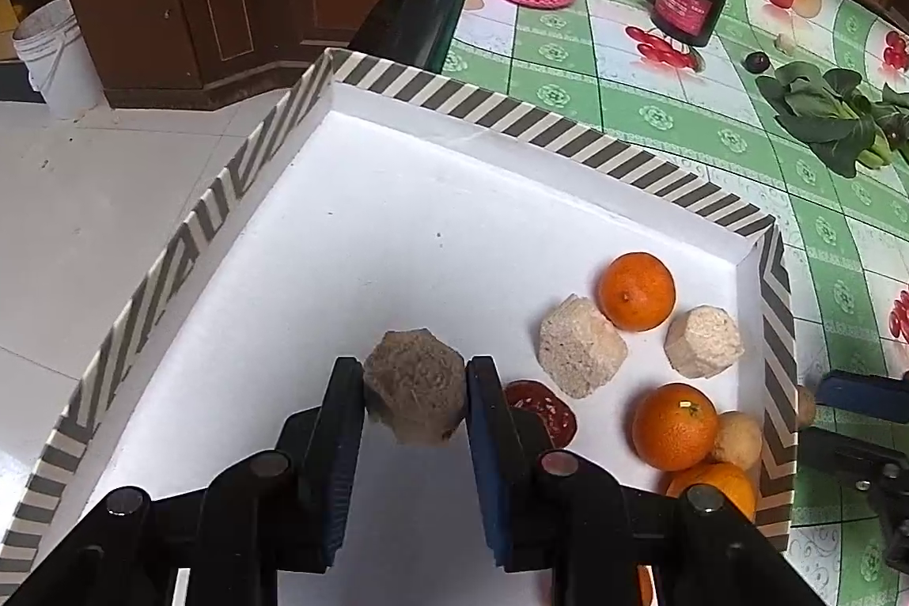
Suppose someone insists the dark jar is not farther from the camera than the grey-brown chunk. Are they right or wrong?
wrong

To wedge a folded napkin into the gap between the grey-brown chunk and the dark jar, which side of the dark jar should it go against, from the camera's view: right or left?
left

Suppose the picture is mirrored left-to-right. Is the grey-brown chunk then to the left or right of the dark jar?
right

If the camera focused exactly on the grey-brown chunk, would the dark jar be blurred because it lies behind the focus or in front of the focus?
behind the focus

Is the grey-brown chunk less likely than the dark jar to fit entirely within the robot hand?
no

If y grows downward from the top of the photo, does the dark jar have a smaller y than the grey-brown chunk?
yes

